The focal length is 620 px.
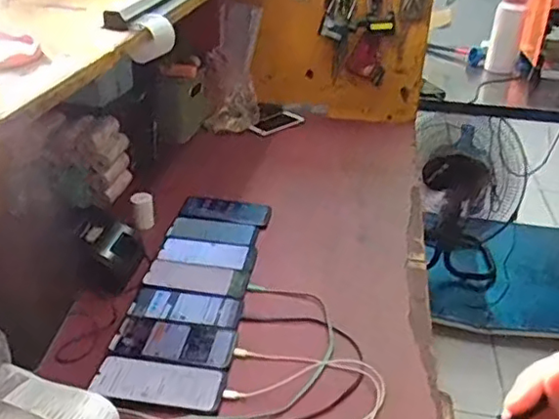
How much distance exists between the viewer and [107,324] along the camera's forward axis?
874 millimetres

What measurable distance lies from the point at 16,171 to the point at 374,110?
985 millimetres

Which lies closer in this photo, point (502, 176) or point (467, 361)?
point (467, 361)

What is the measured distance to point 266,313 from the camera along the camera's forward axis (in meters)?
0.935

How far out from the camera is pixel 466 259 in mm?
2225

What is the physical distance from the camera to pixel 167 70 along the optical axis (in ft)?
4.658

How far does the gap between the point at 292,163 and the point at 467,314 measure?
39.59 inches

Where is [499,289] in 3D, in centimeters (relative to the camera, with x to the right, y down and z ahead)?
(75.0, 27.3, 213.5)

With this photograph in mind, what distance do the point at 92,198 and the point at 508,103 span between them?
130.2cm

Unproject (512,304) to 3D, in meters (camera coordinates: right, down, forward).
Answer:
(0.772, 0.314, 2.080)

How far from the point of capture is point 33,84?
54.0 cm

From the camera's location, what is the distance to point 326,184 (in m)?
1.319

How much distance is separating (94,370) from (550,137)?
1.966 m

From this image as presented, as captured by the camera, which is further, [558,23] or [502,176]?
[502,176]

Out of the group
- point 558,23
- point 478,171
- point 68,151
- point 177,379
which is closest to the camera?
point 177,379

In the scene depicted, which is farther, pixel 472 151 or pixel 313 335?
pixel 472 151

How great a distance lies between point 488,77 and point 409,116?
0.430 meters

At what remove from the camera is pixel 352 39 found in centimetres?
157.2

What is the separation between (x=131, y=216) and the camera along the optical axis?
1.127 meters

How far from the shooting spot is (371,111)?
173.4 centimetres

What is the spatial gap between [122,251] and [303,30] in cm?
85.8

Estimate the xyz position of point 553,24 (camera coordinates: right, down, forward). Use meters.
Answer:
(0.824, -0.556, 1.877)

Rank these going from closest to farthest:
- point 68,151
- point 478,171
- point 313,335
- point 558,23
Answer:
point 313,335 < point 68,151 < point 558,23 < point 478,171
